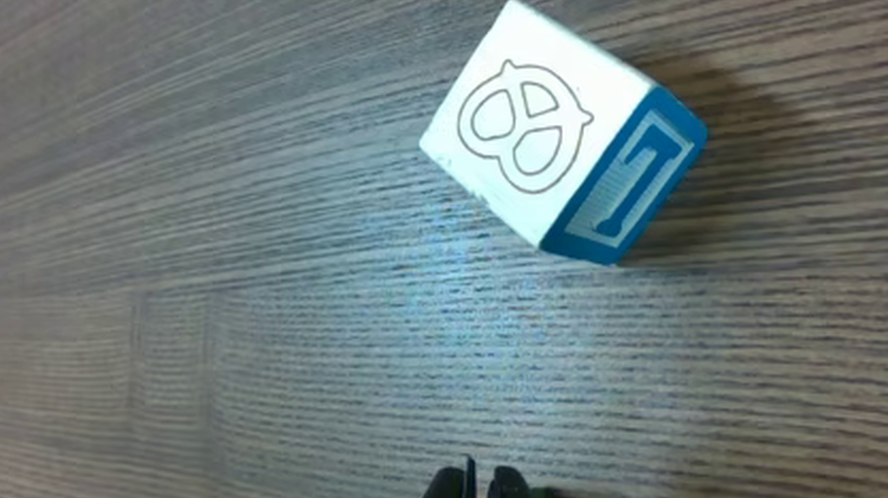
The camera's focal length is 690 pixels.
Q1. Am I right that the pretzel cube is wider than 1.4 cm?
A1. yep

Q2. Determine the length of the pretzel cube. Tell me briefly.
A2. close to 4.1 cm

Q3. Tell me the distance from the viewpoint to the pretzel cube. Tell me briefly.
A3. Its depth is about 10.3 cm.

